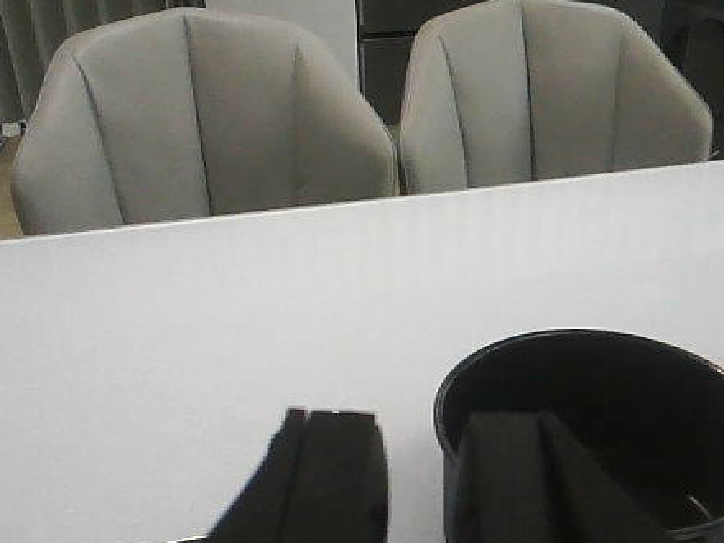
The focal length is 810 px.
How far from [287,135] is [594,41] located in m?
0.48

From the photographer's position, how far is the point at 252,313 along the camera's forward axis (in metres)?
0.70

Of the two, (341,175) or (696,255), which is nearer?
(696,255)

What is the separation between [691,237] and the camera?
799mm

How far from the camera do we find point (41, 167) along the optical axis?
97.1 centimetres

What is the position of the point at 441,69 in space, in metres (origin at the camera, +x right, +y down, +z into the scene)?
(0.113, -0.284, 1.145)

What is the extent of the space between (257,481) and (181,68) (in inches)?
42.01

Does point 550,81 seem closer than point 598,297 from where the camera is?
No

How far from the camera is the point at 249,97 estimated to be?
110.5cm

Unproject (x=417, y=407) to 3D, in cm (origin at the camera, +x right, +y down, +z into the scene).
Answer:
(3.8, 9.5, 56.2)

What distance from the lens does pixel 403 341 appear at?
2.113ft

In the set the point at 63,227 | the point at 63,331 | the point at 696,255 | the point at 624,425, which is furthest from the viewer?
the point at 63,227

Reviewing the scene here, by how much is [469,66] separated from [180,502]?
0.85 meters

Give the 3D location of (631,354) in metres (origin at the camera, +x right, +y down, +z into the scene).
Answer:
(0.156, 0.048, 0.460)

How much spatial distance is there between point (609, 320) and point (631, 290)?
58 mm

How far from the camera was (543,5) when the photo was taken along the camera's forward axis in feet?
3.99

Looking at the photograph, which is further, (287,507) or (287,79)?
(287,79)

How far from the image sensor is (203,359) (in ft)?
2.08

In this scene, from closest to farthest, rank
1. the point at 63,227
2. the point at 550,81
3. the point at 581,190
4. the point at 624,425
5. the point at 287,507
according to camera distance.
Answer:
the point at 287,507, the point at 624,425, the point at 581,190, the point at 63,227, the point at 550,81

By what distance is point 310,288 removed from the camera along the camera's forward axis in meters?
0.73

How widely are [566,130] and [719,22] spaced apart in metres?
1.06

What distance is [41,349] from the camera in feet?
2.16

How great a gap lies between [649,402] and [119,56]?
83.3cm
